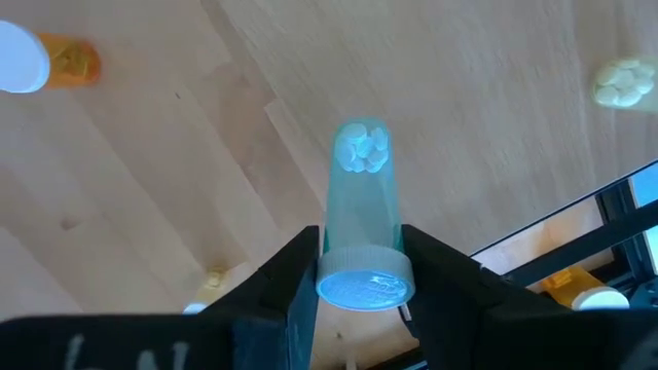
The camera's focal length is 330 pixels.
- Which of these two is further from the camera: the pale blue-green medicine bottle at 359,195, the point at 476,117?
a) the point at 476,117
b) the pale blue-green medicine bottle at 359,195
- a) the point at 476,117
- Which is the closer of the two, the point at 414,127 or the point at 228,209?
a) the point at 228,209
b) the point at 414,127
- b) the point at 414,127
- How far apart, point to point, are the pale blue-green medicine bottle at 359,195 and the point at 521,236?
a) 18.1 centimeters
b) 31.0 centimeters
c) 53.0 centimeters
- b) 31.0 centimeters
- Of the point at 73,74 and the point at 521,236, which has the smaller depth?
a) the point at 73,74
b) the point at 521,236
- a) the point at 73,74
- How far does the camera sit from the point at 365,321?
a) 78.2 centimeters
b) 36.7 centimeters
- b) 36.7 centimeters
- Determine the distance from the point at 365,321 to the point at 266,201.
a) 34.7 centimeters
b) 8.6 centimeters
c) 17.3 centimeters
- c) 17.3 centimeters
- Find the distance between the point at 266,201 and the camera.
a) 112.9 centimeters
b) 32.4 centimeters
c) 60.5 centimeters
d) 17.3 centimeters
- b) 32.4 centimeters
